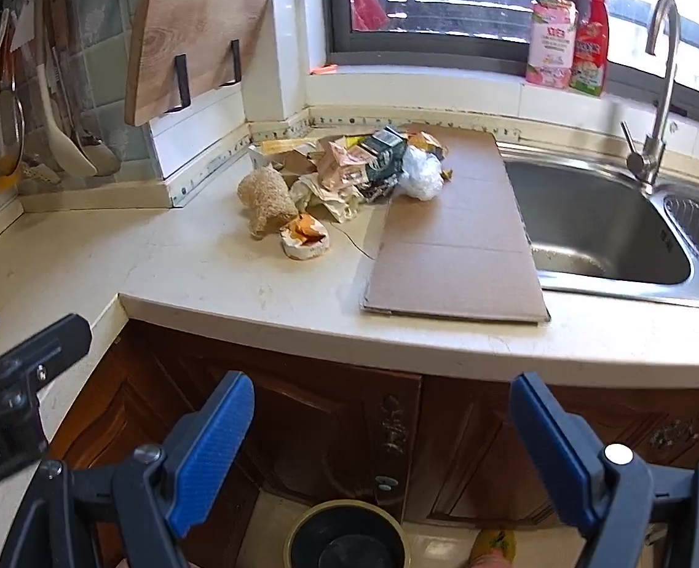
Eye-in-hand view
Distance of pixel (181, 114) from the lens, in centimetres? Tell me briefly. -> From the viewpoint of this photo, pixel (181, 114) is 50.4 cm away.
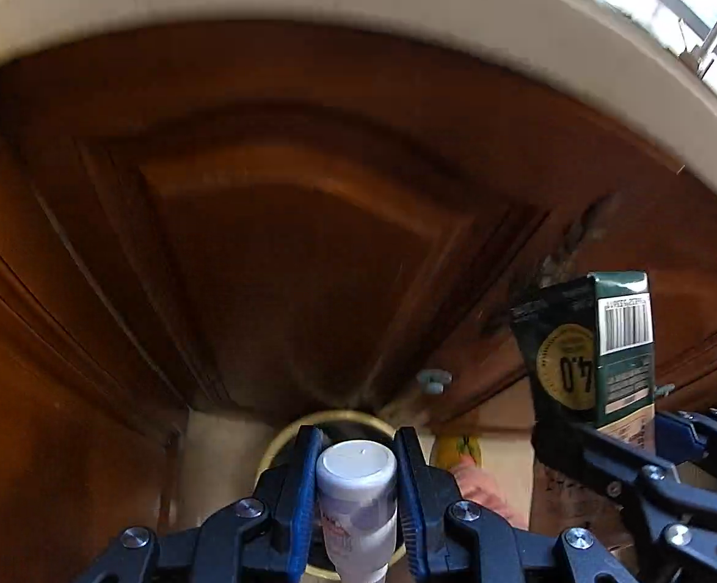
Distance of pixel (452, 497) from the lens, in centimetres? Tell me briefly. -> From the viewpoint of this photo, pixel (452, 497) is 7.9 cm away.
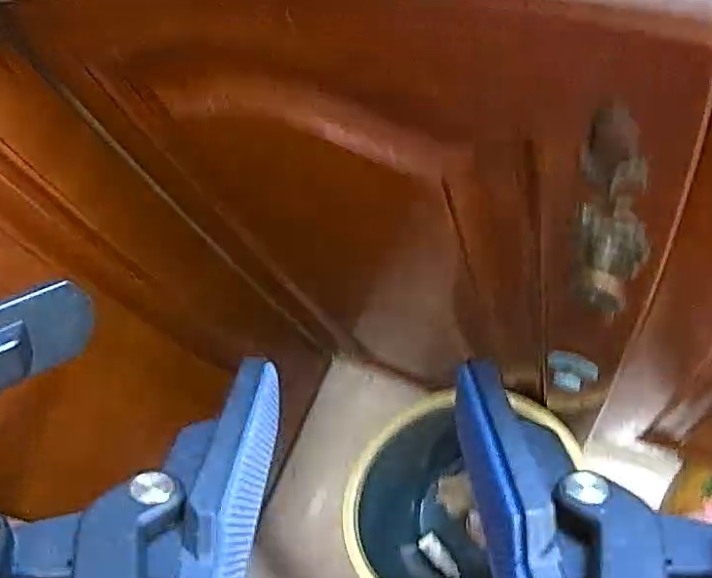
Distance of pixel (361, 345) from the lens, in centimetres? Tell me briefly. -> From the viewpoint of this photo, pixel (361, 345) is 69.4 cm away.
